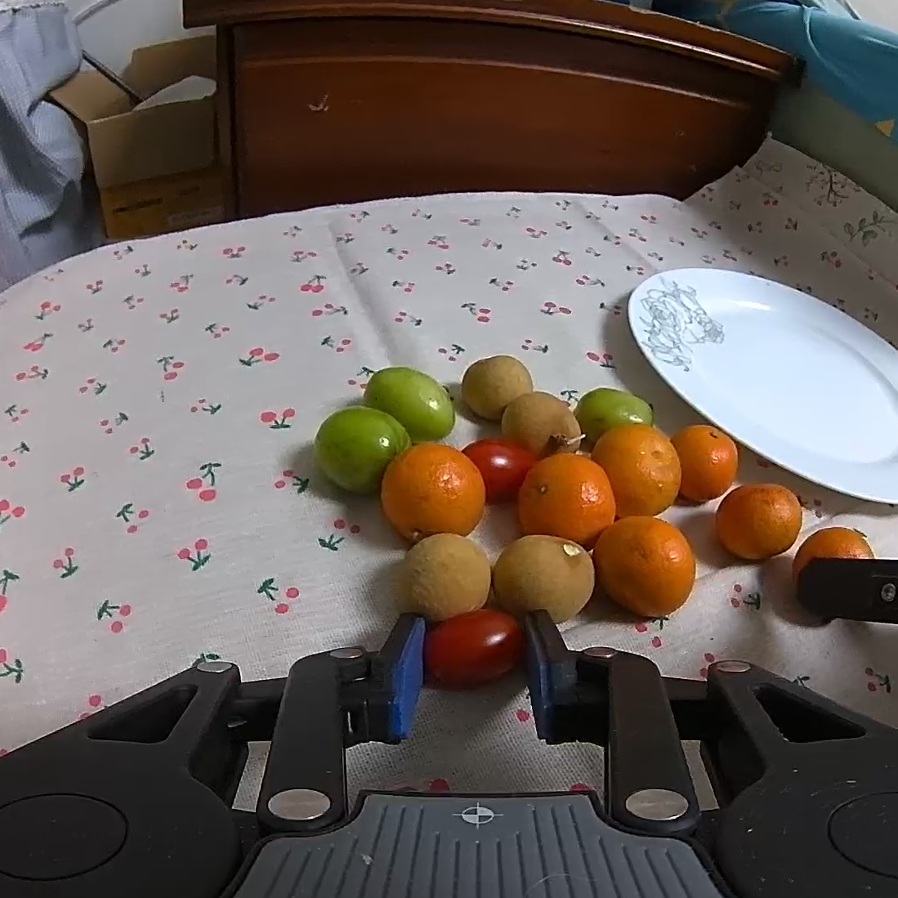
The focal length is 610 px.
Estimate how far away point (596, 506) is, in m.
0.188
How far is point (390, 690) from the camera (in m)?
0.104
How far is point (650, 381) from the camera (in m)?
0.277
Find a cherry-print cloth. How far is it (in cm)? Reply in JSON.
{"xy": [121, 507], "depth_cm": 19.0}
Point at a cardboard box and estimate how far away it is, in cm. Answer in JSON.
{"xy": [153, 156], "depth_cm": 44.4}
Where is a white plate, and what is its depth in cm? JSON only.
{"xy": [775, 366], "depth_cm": 30.0}
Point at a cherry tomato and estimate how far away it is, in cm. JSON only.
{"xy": [475, 647], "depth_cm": 15.3}
